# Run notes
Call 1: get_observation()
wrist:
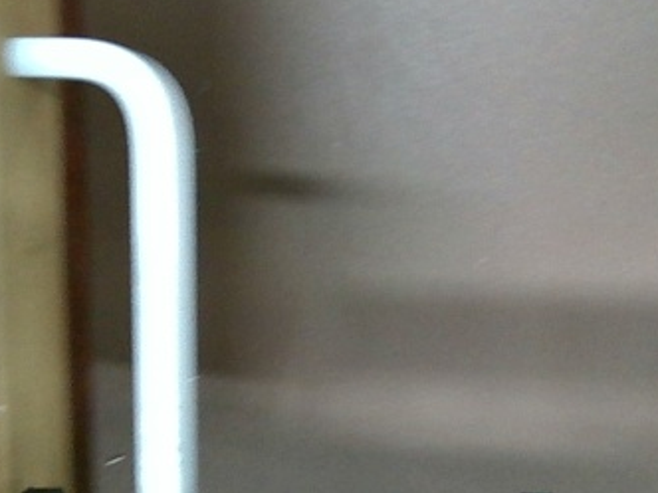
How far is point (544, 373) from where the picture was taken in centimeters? 28.9
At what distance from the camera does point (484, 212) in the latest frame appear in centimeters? 28.2
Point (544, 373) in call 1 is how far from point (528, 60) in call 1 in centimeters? 11.6
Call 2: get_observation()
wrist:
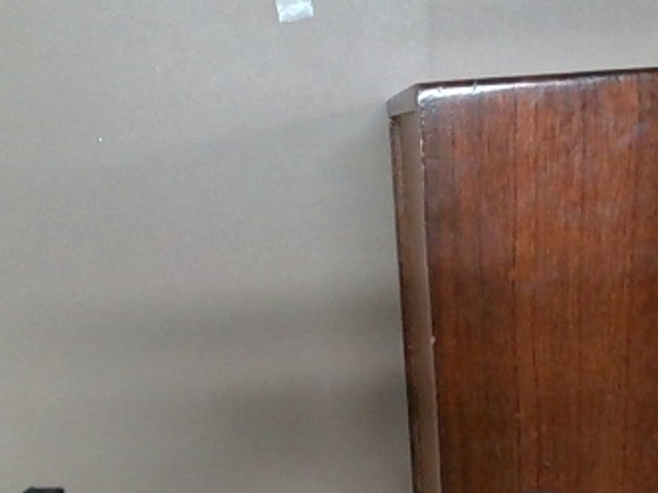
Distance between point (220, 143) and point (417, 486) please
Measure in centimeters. 27.4
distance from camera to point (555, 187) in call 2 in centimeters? 33.0
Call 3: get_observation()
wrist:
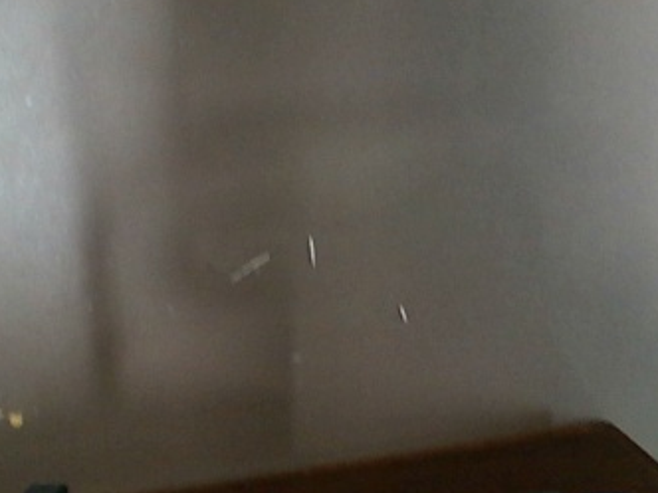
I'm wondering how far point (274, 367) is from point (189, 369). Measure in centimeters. 3.3
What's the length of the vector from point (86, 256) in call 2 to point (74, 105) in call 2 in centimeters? 10.6
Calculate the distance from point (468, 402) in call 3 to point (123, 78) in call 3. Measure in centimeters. 19.3
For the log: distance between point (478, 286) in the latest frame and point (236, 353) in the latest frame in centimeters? 10.1
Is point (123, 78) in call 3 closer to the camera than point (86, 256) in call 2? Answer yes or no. Yes.
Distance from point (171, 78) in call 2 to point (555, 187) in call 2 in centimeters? 29.9
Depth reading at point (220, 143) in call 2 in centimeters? 53.4
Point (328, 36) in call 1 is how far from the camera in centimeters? 28.1
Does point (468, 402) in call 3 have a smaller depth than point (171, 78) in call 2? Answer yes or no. Yes.
